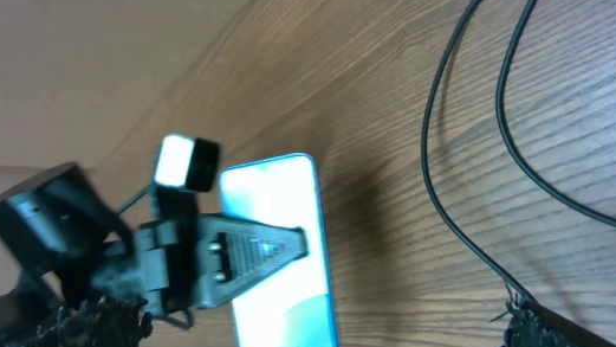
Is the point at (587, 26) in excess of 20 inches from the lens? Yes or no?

no

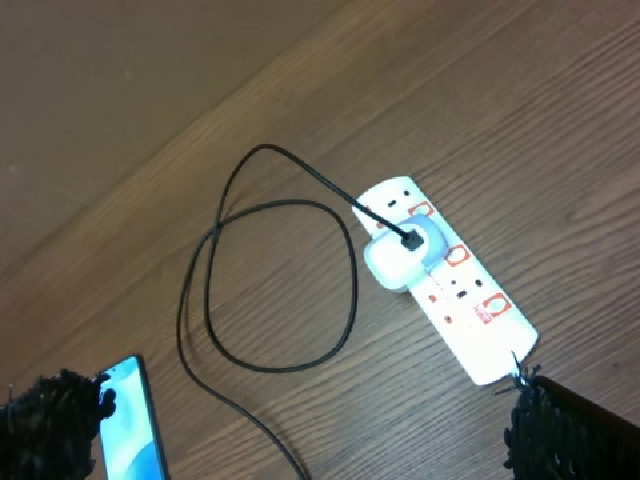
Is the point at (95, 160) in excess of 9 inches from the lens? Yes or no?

yes

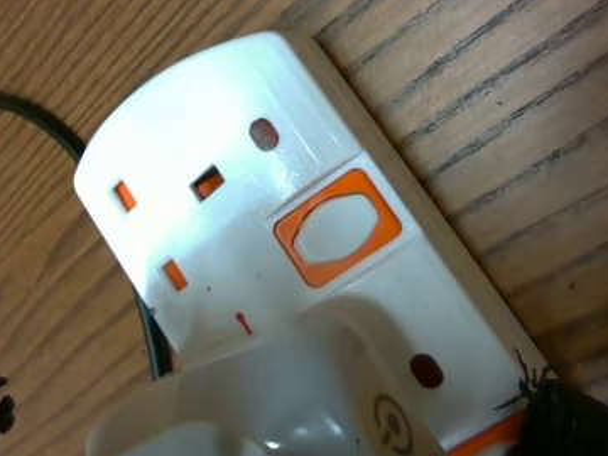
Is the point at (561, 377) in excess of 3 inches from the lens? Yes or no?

yes

